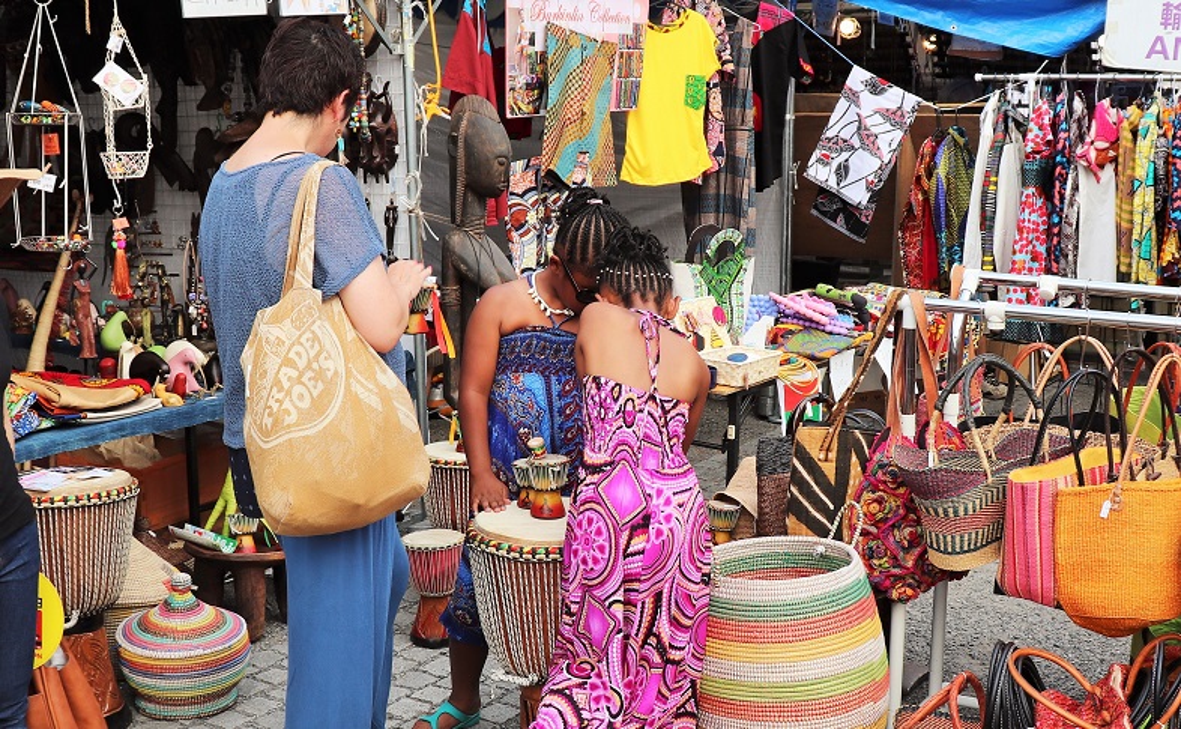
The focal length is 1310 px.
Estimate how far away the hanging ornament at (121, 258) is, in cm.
524.2
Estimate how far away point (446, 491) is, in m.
4.770
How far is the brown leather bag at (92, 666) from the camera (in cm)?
413.7
